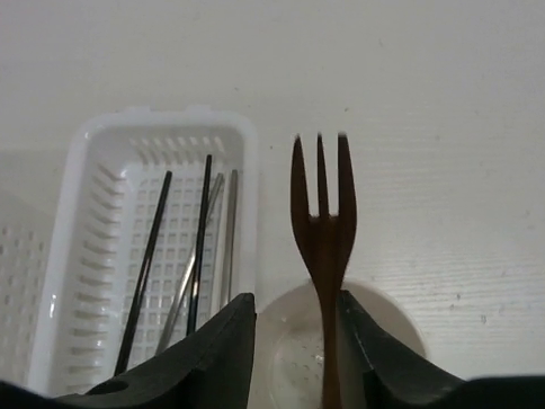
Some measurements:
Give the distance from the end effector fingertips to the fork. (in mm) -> approx. 24 millimeters
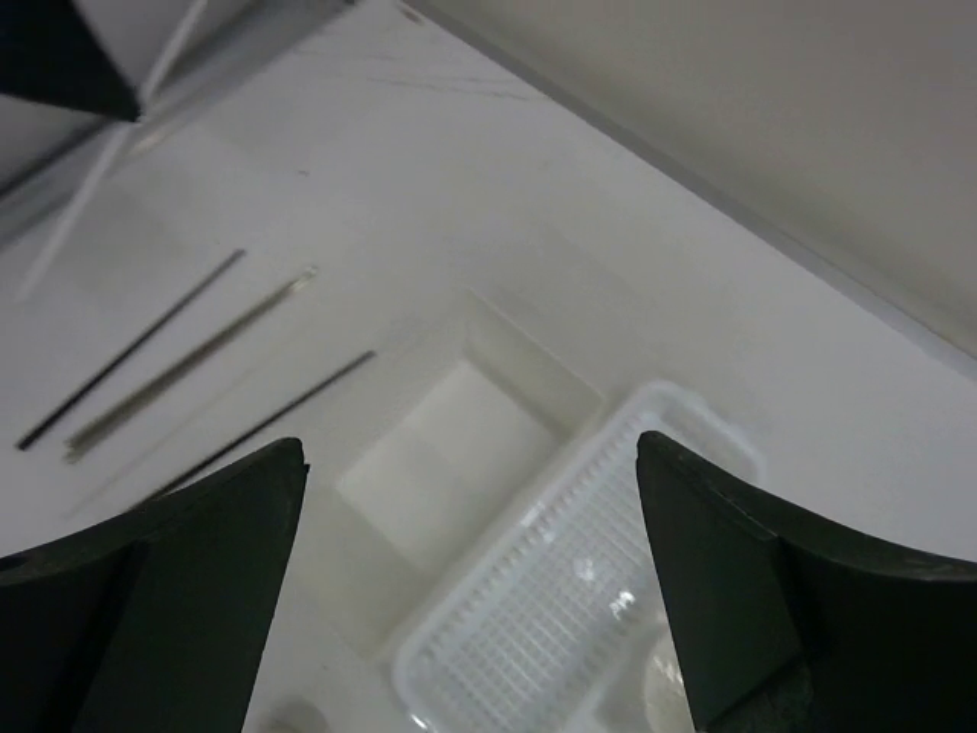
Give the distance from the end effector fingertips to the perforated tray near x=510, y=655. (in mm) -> approx. 293 millimeters
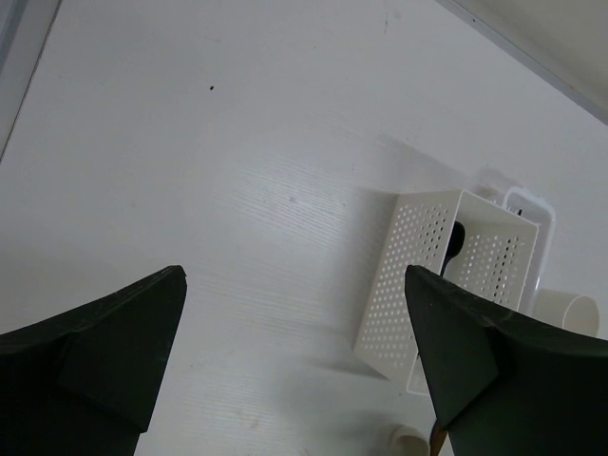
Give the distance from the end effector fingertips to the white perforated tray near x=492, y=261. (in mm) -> approx. 366 millimeters
